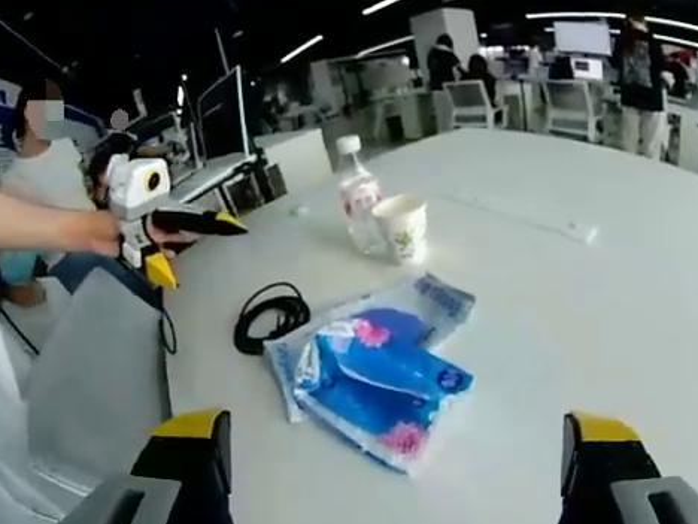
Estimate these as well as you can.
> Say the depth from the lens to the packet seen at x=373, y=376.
about 9.7 inches
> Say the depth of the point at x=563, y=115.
about 77.6 inches
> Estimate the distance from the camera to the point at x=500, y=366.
about 10.0 inches
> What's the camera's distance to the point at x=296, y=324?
about 14.7 inches
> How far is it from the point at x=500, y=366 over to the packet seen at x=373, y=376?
about 4.6 inches
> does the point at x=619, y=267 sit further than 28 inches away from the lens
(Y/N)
N
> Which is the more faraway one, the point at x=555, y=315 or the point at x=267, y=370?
the point at x=267, y=370
